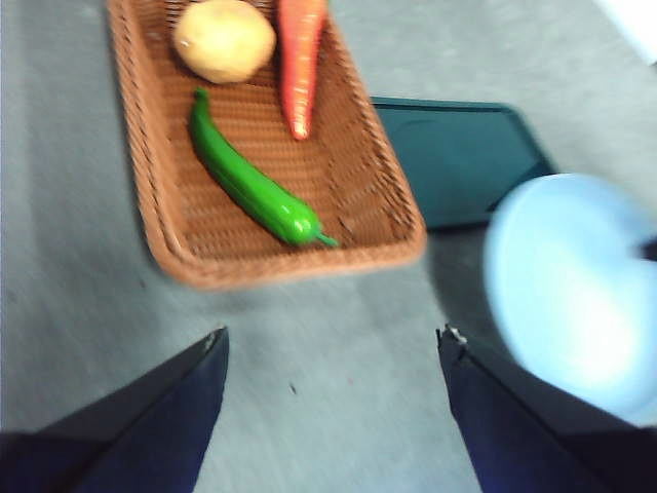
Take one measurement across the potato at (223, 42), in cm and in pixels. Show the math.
True span ~ 8.6 cm
Edge pixels: (172, 42), (275, 42)
Span in the image = 275 - 172 = 103 px
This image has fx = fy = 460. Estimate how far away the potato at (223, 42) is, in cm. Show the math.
Depth = focal length * true span / span in the image = 460 * 8.6 / 103 = 38.4 cm
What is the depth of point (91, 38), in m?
0.40
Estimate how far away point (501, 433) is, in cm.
9.3
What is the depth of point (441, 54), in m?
0.60
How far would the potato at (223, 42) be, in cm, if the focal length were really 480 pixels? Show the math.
Depth = focal length * true span / span in the image = 480 * 8.6 / 103 = 40.1 cm
